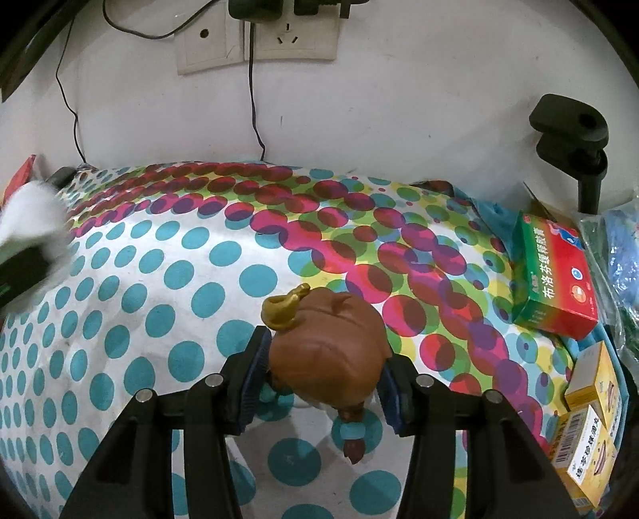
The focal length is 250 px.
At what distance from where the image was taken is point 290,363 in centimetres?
7.4

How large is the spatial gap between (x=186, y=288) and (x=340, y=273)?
0.326 feet

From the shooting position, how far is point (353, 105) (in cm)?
18.4

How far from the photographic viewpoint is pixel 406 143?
0.661 ft

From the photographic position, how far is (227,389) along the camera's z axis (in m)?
0.070

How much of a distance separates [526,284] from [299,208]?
0.598ft

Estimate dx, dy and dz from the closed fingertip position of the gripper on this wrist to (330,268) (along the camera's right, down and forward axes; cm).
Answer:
(0.6, -3.8, 2.6)

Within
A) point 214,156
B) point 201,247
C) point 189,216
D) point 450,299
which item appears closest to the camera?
point 450,299

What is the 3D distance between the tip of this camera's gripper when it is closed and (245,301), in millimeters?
48

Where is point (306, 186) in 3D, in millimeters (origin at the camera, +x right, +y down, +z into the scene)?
(-12, -78, 215)

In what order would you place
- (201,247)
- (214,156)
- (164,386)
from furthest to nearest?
(214,156) → (201,247) → (164,386)

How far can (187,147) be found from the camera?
24.3cm

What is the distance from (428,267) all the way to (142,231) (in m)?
0.235

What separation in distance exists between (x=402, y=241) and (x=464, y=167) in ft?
0.403

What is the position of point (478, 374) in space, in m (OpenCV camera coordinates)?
(0.091, 0.059, 0.110)

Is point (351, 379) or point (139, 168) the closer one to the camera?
point (351, 379)

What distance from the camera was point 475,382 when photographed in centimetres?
10.7

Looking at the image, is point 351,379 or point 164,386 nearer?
point 351,379

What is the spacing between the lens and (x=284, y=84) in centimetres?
17.7

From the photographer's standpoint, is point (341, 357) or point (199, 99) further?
point (199, 99)

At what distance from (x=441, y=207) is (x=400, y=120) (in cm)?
9.1

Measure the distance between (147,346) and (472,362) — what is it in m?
0.190

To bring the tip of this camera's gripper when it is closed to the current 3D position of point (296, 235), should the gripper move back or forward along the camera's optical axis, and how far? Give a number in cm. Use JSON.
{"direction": "forward", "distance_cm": 4.4}

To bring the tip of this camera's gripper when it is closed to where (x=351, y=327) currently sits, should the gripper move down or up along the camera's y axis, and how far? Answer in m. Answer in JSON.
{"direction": "up", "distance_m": 0.018}

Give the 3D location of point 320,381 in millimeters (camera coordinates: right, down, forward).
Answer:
(1, 34, 71)

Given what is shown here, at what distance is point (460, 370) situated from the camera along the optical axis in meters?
0.113

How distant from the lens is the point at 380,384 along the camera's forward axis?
0.265 feet
